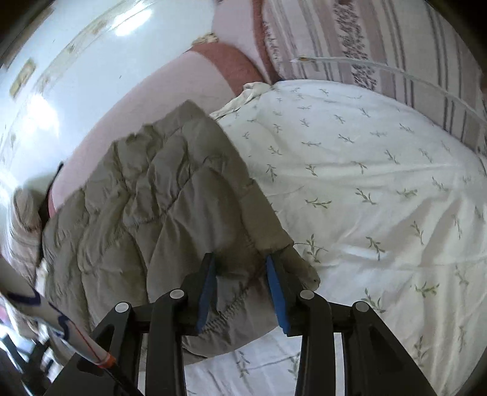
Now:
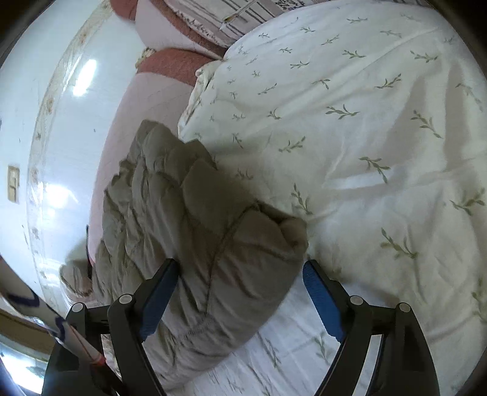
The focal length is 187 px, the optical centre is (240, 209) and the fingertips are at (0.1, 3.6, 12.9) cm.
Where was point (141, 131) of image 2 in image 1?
[184, 111]
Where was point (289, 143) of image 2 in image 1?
[316, 199]
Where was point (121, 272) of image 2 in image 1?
[108, 239]
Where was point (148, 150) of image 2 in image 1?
[197, 139]
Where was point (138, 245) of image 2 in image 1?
[147, 222]
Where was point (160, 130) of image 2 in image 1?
[215, 128]
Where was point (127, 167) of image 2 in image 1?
[151, 135]
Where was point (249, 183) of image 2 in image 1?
[276, 216]
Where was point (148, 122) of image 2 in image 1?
[194, 106]
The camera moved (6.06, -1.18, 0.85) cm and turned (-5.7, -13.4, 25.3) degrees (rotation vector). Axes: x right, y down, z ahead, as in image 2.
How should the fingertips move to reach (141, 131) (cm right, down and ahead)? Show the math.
In image 1: (184, 111)
Lens distortion: too large to triangulate
Depth ≈ 22.8 cm
Right of the camera ≈ -14.4 cm
Down from the camera ≈ -11.4 cm
From the fingertips = (right, down, depth) − fingertips = (-14.4, -11.4, 22.8) − (0.1, 3.6, 12.9) = (-14.5, -15.0, 9.9) cm
Between the fingers? no
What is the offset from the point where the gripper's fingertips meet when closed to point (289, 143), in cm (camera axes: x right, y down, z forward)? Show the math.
In image 1: (316, 199)
Lens distortion: small
Corrected for the turn = (316, 199) rotated by (5.7, 13.4, -25.3) degrees = (356, 131)
Disparity in x = 356 − 289 = 67 px
Pixels from centre = 356 − 240 = 116 px
Depth = (focal length × move right − pixels from centre × move ahead) ÷ disparity = (187 × 6.06 − 116 × 0.85) ÷ 67 = (1133.22 − 98.6) ÷ 67 = 1034.62 ÷ 67 = 15.4 cm
Right of the camera ≈ 4.3 cm
Down from the camera ≈ -5.9 cm
From the fingertips = (right, down, depth) − fingertips = (4.3, -5.9, 15.4) − (0.1, 3.6, 12.9) = (4.2, -9.5, 2.5) cm
Between the fingers? no
